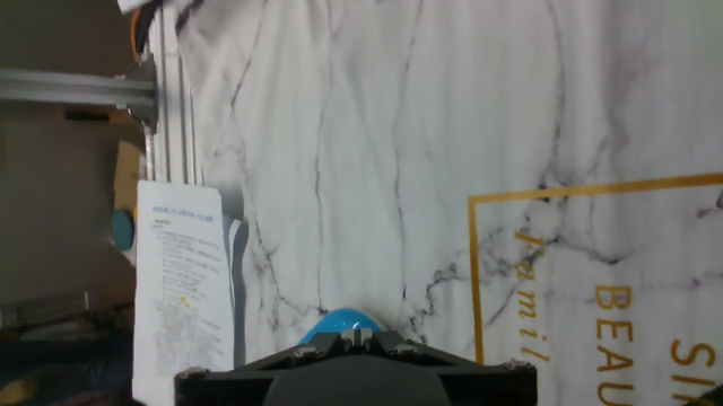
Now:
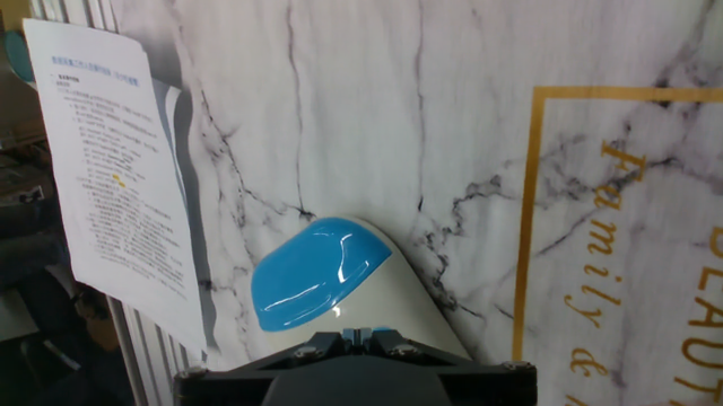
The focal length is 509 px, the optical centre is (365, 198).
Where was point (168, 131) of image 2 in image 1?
[229, 255]
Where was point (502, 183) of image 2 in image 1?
[457, 268]
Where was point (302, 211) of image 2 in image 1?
[320, 310]
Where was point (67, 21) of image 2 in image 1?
[169, 181]
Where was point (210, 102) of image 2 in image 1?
[261, 228]
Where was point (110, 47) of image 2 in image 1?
[196, 196]
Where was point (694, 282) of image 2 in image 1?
[593, 333]
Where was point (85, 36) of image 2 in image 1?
[180, 190]
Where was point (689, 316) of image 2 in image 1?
[597, 363]
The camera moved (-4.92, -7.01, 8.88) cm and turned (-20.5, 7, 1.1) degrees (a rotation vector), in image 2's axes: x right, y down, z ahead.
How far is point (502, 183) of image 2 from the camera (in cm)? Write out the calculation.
In image 1: (457, 268)
Lens distortion: small
Corrected for the turn = (457, 268) rotated by (20.5, -7, -1.1) degrees = (394, 82)
Shift in x = 394 - 502 = -108 px
Pixels from centre = 394 - 365 = 29 px
Depth = (focal length * move right - pixels from centre * move ahead) / shift = (509 * (-4.92) - 29 * 8.88) / (-108) = (-2504.28 - 257.52) / (-108) = -2761.8 / (-108) = 25.6 cm
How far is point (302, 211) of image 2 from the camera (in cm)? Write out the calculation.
In image 1: (320, 310)
Lens distortion: small
Corrected for the turn = (320, 310) rotated by (20.5, -7, -1.1) degrees = (257, 127)
Shift in y = 127 - 211 = -84 px
Pixels from centre = 127 - 198 = -71 px
Depth = (focal length * move down - pixels from centre * move ahead) / shift = (509 * (-7.01) - (-71) * 8.88) / (-84) = (-3568.09 - (-630.48)) / (-84) = -2937.61 / (-84) = 35.0 cm
